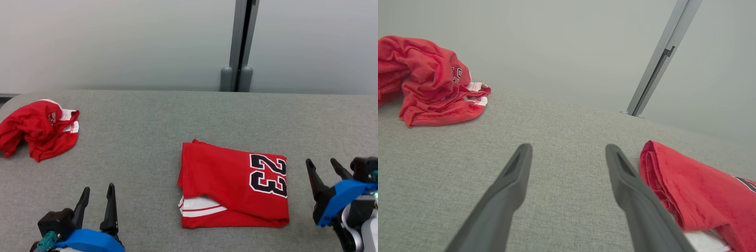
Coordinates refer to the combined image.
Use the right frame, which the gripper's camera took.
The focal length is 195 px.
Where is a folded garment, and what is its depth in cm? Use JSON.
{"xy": [720, 202], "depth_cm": 23.3}
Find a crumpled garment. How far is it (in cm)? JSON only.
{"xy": [412, 78], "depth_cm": 25.7}
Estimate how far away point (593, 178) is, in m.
0.26
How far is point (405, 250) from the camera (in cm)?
15.1
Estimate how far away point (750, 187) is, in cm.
26.2
